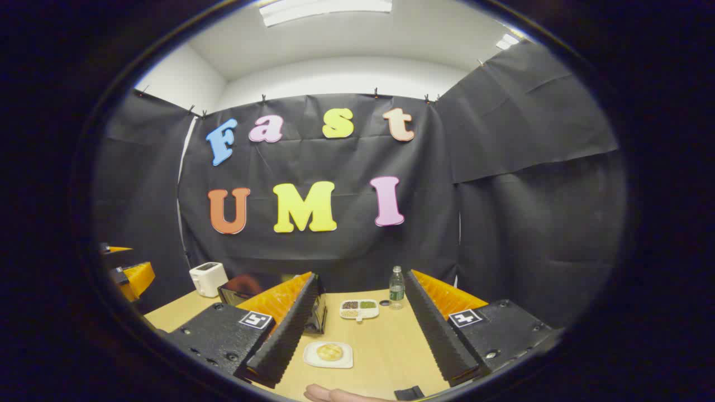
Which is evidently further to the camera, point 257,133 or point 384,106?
point 384,106

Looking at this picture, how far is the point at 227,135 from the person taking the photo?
890 mm

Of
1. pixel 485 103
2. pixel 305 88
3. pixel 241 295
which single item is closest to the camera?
pixel 241 295

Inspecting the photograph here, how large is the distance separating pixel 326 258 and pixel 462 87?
146.0 centimetres

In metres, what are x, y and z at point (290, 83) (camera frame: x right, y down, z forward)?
(-0.543, -1.101, 1.033)

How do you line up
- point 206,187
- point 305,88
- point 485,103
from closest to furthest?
point 485,103 < point 206,187 < point 305,88

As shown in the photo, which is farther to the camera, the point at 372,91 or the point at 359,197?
the point at 372,91

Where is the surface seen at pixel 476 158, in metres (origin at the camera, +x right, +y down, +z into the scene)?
(0.650, -0.281, 0.787)

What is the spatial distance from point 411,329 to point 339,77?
1863 millimetres

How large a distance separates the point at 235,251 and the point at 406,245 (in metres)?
1.02

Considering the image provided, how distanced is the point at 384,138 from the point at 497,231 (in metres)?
0.88

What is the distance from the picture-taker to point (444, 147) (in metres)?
1.03

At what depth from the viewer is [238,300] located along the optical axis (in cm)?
40.4

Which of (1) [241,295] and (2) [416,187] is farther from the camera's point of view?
(2) [416,187]

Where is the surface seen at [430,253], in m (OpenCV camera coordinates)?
(0.423, 0.328, 0.946)

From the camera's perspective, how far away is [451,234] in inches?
37.30

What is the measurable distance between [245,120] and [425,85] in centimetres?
153.7

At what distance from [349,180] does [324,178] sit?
14.3 cm

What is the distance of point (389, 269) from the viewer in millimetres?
934

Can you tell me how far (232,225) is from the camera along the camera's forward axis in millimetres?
873

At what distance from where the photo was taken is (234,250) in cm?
86.1

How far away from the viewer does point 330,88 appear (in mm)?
1071

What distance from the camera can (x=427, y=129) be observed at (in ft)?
3.43
